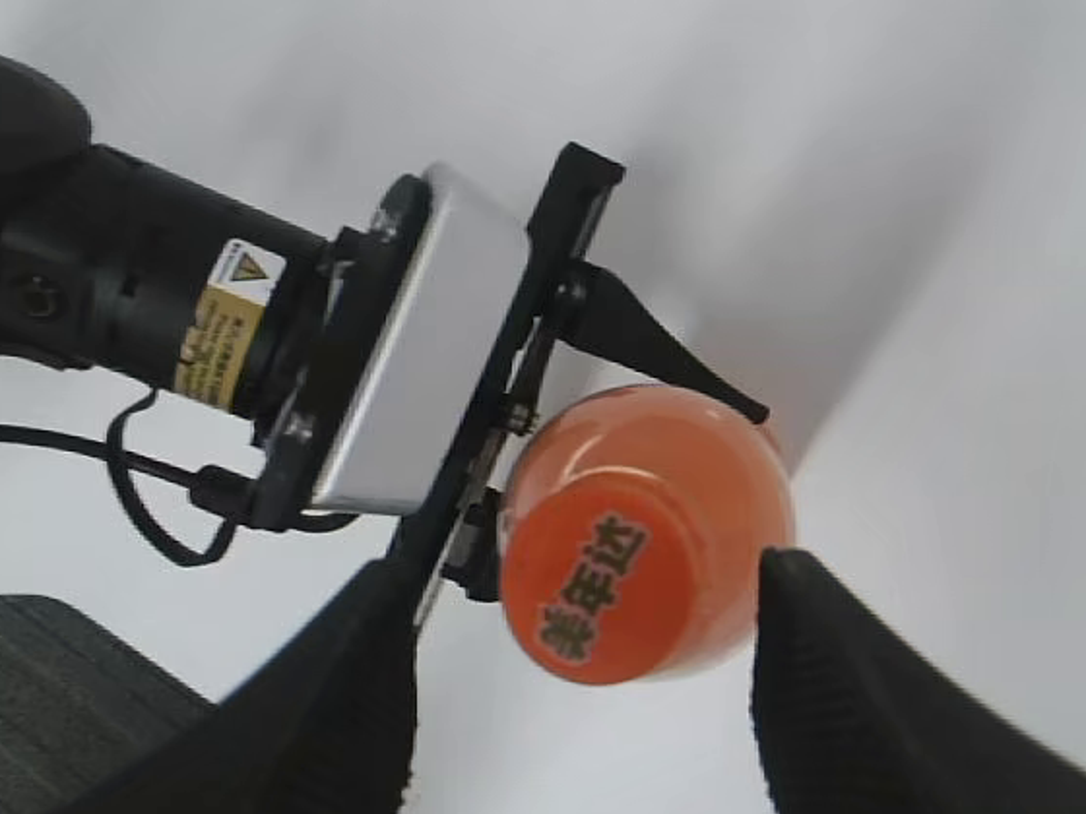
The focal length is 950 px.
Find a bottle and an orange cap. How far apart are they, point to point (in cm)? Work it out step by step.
Bottle: at (644, 508), depth ≈ 13.4 cm
Orange cap: at (598, 570), depth ≈ 13.3 cm
Difference in the image plane ≈ 1.1 cm
Depth difference = 13.4 - 13.3 = 0.1 cm
Straight-line distance = sqrt(difference in the image plane^2 + depth difference^2) = sqrt(1.1^2 + 0.1^2) = 1.1 cm
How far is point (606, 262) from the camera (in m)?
0.372
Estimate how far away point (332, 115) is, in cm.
39.4
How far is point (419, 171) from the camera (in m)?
0.387
